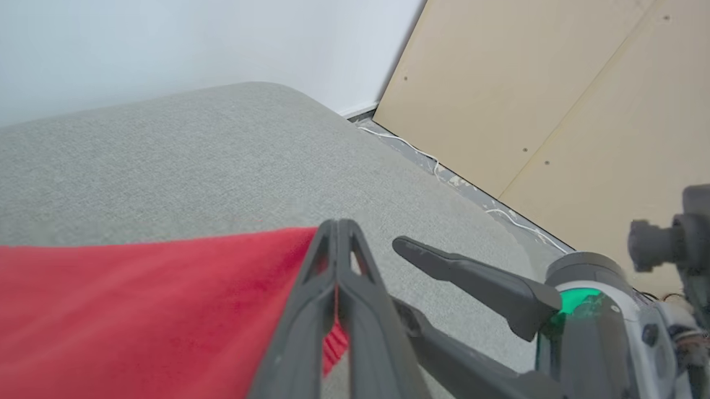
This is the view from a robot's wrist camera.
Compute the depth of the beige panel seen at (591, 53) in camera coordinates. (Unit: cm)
93 cm.
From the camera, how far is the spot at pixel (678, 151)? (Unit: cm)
91 cm.
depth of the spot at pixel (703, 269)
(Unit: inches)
4 in.
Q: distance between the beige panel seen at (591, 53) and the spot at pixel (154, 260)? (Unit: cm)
111 cm.
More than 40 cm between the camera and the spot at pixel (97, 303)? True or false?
False.
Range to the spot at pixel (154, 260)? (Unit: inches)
8 in.
